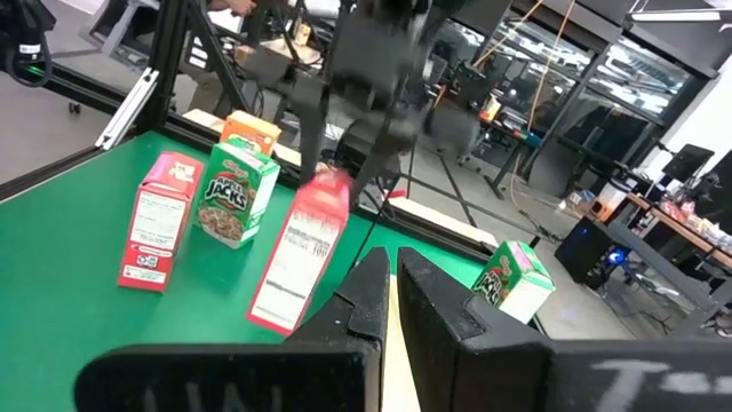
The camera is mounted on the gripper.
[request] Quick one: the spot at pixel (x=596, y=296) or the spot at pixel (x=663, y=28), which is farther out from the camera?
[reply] the spot at pixel (x=663, y=28)
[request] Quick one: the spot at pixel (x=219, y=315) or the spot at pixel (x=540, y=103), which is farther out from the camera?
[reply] the spot at pixel (x=540, y=103)
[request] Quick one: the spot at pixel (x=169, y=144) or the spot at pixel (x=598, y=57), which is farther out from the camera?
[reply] the spot at pixel (x=598, y=57)
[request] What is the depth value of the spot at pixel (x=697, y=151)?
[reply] 3.47 metres
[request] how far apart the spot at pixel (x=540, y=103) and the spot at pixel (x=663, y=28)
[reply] 1.50 metres
